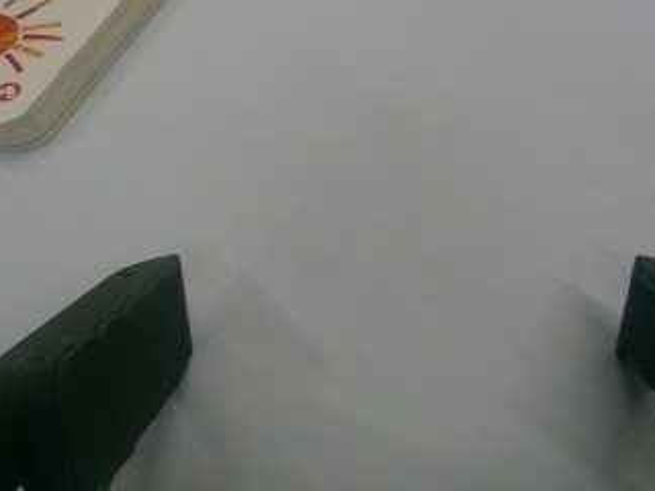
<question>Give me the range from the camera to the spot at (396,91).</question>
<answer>128 mm, roughly.</answer>
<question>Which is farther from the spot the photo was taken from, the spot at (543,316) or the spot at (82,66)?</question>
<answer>Probably the spot at (82,66).</answer>
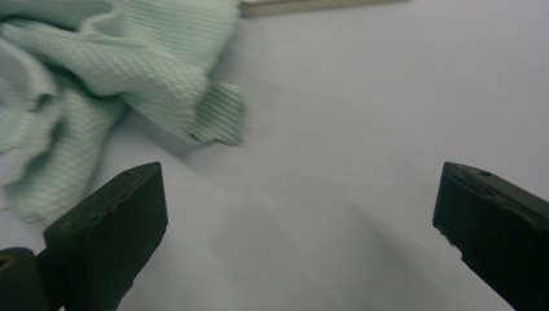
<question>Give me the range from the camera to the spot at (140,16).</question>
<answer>160 mm, roughly.</answer>
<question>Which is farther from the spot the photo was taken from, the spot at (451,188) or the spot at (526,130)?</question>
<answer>Probably the spot at (526,130).</answer>
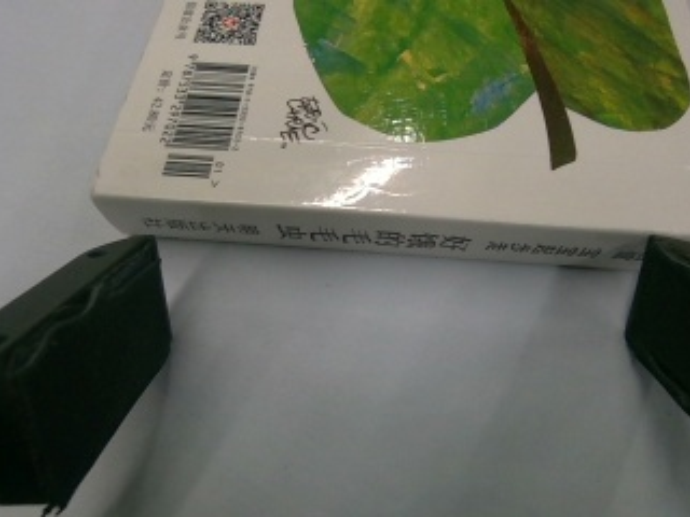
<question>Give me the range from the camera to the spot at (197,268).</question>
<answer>103 mm, roughly.</answer>
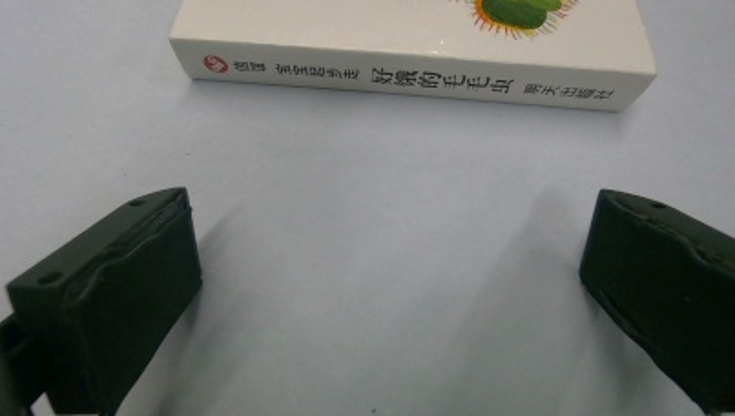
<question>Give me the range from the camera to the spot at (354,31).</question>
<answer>106 mm, roughly.</answer>
